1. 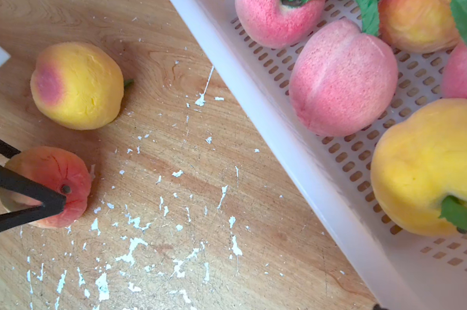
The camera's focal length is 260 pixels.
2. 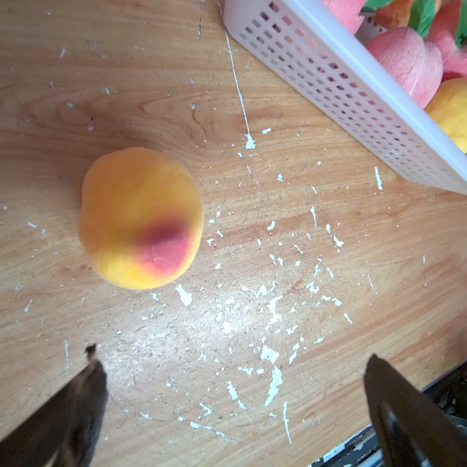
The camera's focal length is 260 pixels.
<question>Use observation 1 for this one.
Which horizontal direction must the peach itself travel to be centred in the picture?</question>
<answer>left</answer>
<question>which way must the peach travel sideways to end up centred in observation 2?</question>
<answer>right</answer>
